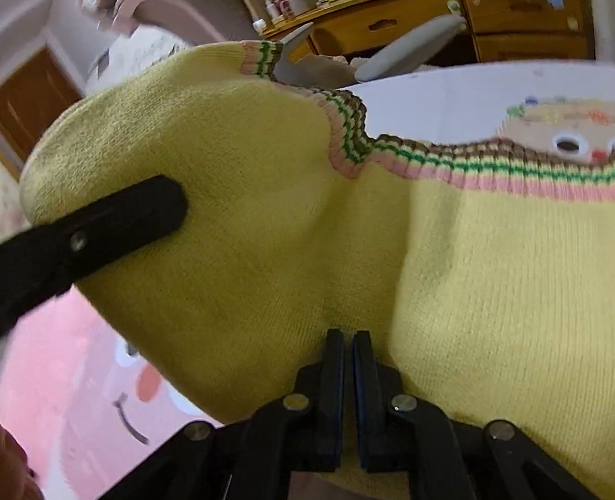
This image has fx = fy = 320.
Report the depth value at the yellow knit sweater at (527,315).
10.0 cm

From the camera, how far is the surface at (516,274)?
11.2 cm

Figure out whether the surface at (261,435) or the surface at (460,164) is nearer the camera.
the surface at (261,435)

